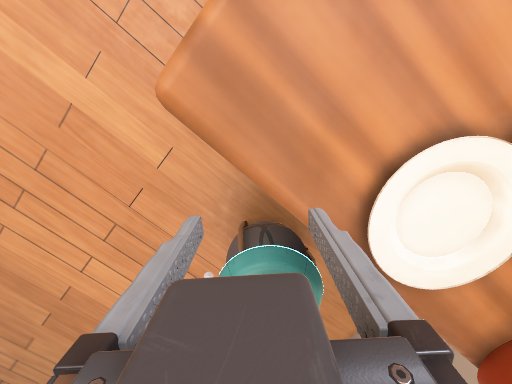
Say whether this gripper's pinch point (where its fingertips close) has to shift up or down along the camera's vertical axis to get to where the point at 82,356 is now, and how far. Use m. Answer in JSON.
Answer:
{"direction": "down", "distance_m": 0.025}

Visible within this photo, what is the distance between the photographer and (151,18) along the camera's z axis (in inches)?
31.04

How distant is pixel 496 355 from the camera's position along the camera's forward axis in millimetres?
243

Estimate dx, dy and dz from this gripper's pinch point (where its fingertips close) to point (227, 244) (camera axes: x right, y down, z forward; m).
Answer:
(-0.140, 0.236, 0.907)

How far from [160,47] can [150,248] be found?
2.887ft

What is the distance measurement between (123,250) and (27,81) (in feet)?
2.612

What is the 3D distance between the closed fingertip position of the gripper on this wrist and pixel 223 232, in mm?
917

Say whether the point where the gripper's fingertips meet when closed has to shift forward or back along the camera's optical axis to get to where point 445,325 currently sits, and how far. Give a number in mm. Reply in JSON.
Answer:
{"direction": "forward", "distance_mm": 71}

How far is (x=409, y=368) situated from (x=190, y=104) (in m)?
0.183

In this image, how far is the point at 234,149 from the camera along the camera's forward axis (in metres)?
0.181

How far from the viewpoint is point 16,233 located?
1.059 meters

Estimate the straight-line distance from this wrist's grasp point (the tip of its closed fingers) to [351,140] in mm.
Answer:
102

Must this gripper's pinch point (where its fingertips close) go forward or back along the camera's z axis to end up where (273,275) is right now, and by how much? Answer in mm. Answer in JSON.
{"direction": "back", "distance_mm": 120}

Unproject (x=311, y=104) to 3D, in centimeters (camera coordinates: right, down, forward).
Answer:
(4.3, -6.8, 16.9)

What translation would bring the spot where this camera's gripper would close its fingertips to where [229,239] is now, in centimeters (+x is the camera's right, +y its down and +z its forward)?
(-12.9, 20.9, 89.8)

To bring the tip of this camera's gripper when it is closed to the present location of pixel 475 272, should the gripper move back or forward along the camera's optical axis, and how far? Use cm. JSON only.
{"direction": "forward", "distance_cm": 3.3}

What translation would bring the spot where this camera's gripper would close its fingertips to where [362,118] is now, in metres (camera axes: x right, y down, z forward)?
(0.085, -0.081, 0.005)

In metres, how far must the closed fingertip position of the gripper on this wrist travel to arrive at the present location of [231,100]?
0.096

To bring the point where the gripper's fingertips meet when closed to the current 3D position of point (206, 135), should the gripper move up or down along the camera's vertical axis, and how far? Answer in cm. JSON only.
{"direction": "up", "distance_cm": 7.0}

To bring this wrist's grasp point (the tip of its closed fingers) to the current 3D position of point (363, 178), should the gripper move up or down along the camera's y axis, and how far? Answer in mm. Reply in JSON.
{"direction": "up", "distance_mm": 35}
